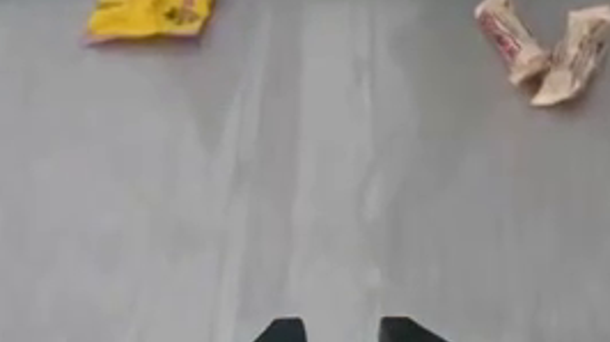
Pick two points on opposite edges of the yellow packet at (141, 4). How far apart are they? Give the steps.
Physical size ≈ 7.5 cm
Edges: (98, 8), (212, 0)
Size in the image = sqrt((212 - 98)^2 + (8 - 0)^2) = 114 px
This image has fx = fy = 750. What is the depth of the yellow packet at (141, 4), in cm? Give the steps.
Distance = focal length * physical size / size in the image = 750 * 7.5 / 114 = 49.3 cm
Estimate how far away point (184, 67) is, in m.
0.45
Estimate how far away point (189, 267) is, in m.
0.34
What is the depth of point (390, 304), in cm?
31.7
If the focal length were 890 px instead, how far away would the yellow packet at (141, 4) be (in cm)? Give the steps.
Distance = focal length * physical size / size in the image = 890 * 7.5 / 114 = 58.6 cm
